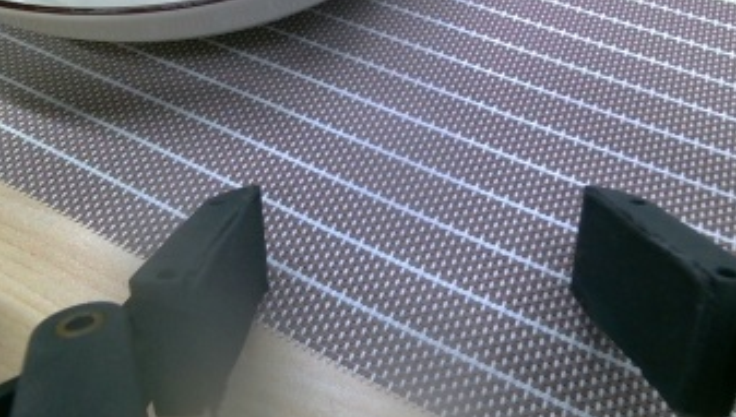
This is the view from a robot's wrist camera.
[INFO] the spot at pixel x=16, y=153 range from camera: 0.126 meters.
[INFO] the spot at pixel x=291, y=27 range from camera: 0.145 meters.
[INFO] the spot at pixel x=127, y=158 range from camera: 0.124 meters.
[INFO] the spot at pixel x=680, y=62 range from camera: 0.135 meters.
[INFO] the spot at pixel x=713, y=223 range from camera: 0.111 meters.
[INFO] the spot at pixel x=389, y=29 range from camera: 0.143 meters.
